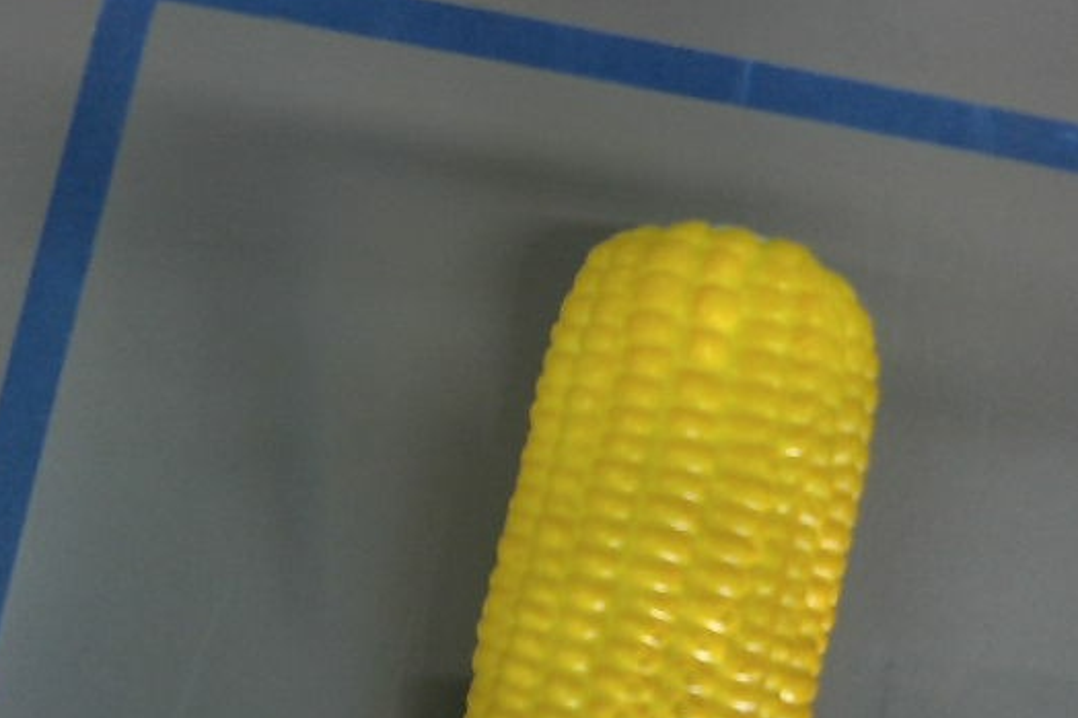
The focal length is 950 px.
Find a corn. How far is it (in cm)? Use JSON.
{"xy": [659, 609], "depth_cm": 12.6}
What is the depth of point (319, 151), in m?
0.177
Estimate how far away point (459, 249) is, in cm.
17.6
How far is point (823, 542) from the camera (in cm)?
13.1
